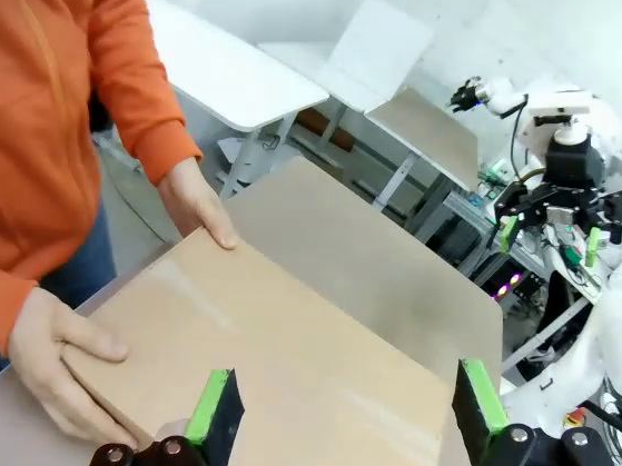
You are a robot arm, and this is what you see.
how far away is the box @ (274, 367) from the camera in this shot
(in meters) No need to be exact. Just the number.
0.4
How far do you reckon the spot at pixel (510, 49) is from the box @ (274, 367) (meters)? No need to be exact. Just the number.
3.1
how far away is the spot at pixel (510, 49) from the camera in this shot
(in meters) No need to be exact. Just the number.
2.6
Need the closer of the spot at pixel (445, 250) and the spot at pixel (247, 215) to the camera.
spot at pixel (247, 215)
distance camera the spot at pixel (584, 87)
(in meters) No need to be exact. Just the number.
2.4
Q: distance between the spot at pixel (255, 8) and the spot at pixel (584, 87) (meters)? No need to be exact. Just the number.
2.4
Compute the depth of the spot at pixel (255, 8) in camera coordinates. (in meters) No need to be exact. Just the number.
1.8
